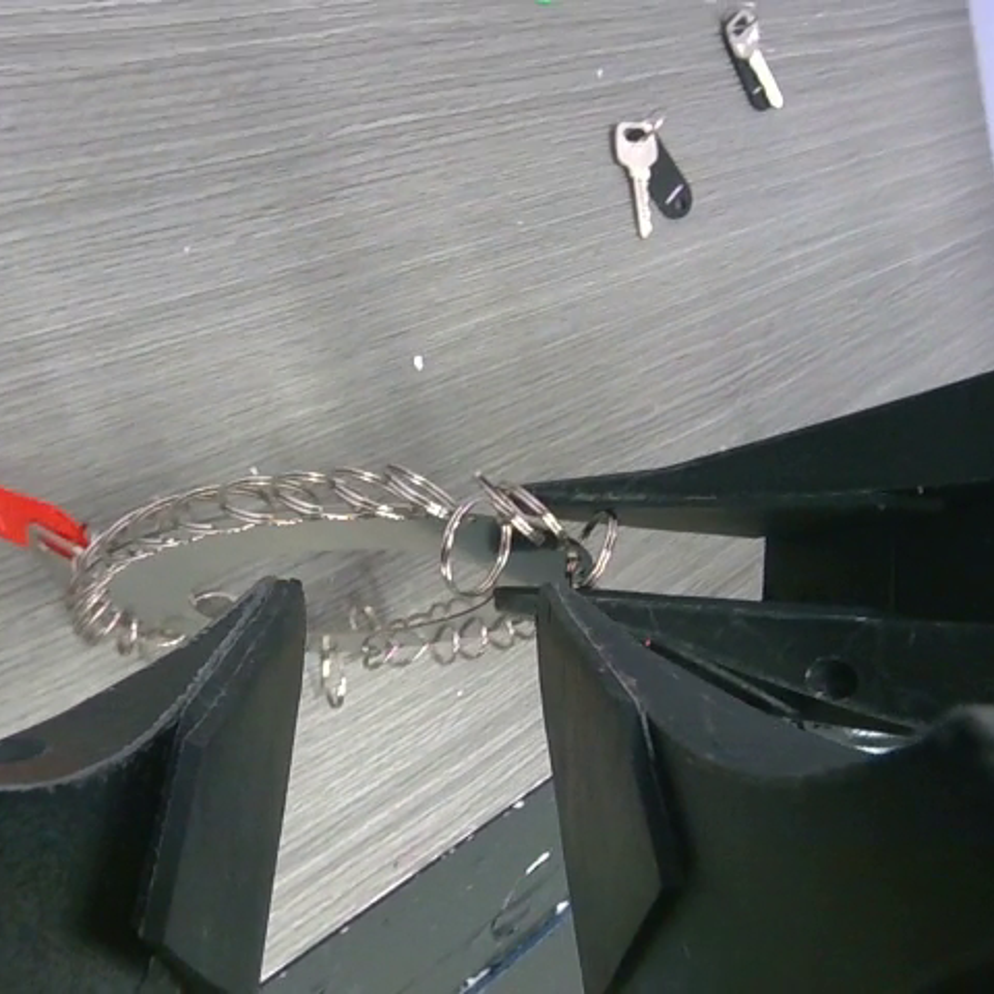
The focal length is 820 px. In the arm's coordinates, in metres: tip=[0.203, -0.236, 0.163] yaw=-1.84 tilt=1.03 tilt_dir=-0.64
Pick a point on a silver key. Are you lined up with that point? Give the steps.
Silver key: pixel (634, 135)
Where the gripper would land if lowered vertically: (193, 571)
Error right in the image: about 0.201 m
Error up in the image: about 0.202 m
Image right, in the arm's axes = (cos(yaw), sin(yaw)) = (cos(-1.84), sin(-1.84)) = (-0.266, -0.964)
Image up, in the arm's axes = (-sin(yaw), cos(yaw)) = (0.964, -0.266)
Move = error right * image right + error up * image up = 0.201 * (-0.266, -0.964) + 0.202 * (0.964, -0.266) = (0.141, -0.247) m
New position = tip + move = (0.203, -0.236) + (0.141, -0.247) = (0.344, -0.483) m
Length of the move = sqrt(0.141^2 + (-0.247)^2) = 0.284 m
Lined up (within 0.02 m)? 0.284 >= 0.02, so no
